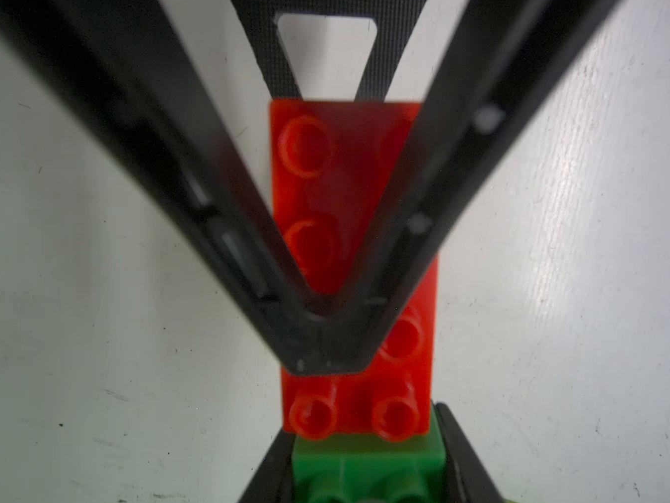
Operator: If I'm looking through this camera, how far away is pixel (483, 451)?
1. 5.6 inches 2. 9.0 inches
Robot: 2.
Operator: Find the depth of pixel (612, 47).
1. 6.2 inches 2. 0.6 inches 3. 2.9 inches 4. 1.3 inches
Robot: 1.
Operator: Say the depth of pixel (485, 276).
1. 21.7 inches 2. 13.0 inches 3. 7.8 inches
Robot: 3.
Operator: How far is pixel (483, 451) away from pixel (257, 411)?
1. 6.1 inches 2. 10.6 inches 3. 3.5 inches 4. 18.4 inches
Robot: 1.
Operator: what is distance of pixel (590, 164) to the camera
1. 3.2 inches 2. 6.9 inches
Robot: 2.
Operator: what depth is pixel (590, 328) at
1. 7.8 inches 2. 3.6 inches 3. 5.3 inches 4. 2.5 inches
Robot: 1.
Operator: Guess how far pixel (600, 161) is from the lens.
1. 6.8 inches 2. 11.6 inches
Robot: 1.
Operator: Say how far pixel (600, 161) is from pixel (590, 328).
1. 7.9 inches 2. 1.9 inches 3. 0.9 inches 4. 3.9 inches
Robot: 4.
